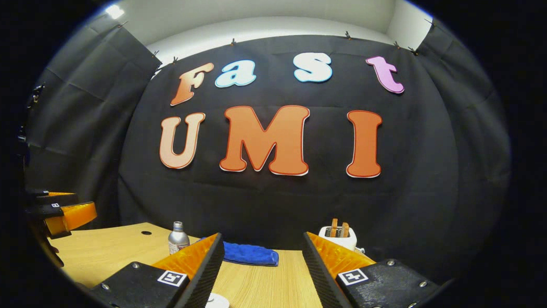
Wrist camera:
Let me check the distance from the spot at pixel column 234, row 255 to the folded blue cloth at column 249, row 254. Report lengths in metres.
0.059 metres
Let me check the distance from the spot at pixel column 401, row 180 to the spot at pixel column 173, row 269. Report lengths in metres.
0.709 metres
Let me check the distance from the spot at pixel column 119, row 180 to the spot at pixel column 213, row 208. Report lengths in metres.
0.684 metres
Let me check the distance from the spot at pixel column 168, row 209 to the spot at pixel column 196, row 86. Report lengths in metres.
0.771 metres
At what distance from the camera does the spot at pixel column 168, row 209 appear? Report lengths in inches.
25.5 inches
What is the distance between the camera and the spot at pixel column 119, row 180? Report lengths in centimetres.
67.2 centimetres
